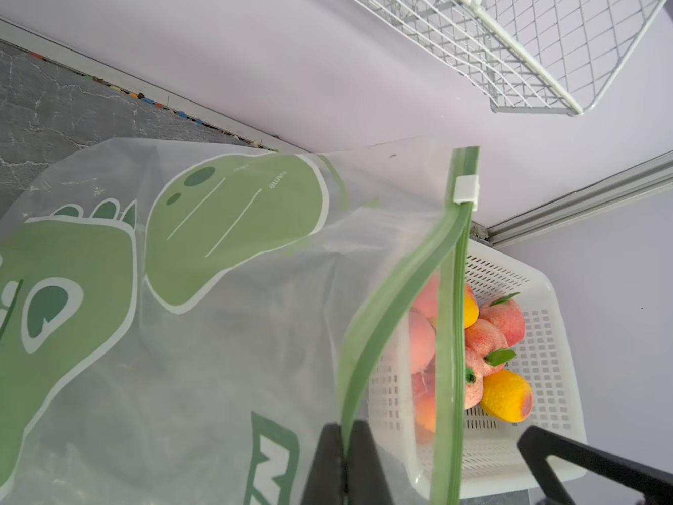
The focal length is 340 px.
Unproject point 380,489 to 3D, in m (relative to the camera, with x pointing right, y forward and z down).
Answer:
(0.009, 0.071, 0.046)

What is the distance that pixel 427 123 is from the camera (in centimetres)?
45.9

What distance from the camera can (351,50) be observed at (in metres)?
0.368

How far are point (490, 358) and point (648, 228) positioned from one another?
33.1cm

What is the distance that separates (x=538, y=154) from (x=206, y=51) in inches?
18.65

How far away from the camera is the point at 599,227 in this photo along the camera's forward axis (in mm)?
584

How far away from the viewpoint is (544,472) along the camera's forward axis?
193mm

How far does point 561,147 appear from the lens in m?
0.498

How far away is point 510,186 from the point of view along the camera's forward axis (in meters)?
0.587

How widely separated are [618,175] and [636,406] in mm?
333

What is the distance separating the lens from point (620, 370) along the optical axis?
53.3cm

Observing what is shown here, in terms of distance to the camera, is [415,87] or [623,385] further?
[623,385]

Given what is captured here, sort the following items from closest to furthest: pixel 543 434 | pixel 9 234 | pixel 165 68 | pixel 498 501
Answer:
pixel 543 434
pixel 9 234
pixel 165 68
pixel 498 501

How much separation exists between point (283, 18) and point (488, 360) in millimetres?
460

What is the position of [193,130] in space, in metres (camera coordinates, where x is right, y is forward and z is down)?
(-0.165, 0.388, -0.132)

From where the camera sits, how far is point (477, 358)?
17.89 inches

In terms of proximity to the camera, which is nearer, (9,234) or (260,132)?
(9,234)

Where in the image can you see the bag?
(215, 318)
